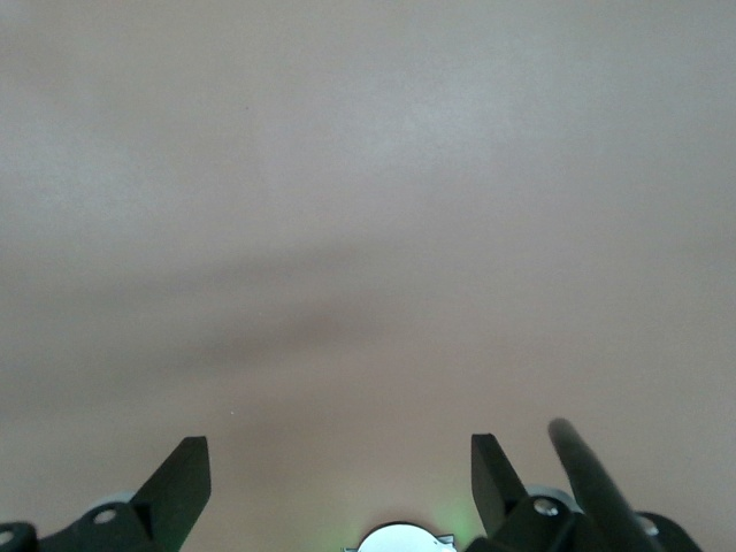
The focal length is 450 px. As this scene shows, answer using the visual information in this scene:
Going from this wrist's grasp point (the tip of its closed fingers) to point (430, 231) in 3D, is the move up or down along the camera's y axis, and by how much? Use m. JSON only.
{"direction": "up", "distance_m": 0.124}

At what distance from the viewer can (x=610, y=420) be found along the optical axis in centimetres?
68.4

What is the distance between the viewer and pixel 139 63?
578 millimetres

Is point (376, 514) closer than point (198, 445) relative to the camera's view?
No

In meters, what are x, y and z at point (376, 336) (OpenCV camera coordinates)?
(0.008, 0.086, 0.657)

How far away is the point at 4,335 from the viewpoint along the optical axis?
0.66 m

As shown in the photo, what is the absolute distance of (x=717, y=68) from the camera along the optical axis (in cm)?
57.3

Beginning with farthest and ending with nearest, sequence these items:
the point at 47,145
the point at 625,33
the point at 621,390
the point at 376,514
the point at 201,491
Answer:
the point at 376,514 → the point at 621,390 → the point at 47,145 → the point at 625,33 → the point at 201,491

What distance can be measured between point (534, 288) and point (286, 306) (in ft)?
1.18

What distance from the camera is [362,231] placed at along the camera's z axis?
0.62 metres

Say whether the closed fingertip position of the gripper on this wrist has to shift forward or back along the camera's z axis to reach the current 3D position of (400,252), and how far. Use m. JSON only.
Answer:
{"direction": "forward", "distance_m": 0.466}

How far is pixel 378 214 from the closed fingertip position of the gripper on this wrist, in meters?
0.48

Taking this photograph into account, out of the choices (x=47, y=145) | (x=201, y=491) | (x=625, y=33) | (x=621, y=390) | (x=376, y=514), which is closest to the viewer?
(x=201, y=491)

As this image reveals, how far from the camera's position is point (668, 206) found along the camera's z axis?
613 millimetres

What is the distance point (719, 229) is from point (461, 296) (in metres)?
0.37

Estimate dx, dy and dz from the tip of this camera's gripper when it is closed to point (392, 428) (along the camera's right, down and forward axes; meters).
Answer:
(0.045, 0.174, 0.526)

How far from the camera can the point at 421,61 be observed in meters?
0.57

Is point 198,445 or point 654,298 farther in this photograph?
point 654,298

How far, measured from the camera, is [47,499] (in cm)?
72.2

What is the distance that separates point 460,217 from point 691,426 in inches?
19.43

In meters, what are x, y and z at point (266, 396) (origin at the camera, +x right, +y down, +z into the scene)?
(-0.160, 0.181, 0.680)

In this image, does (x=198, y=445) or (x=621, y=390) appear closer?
(x=198, y=445)

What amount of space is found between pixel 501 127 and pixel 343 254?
275 mm

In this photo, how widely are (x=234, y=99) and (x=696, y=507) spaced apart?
94.5cm

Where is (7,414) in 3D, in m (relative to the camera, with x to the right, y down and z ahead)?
(-0.568, 0.214, 0.690)

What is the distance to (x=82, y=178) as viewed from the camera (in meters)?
0.61

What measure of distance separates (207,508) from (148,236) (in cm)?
45.1
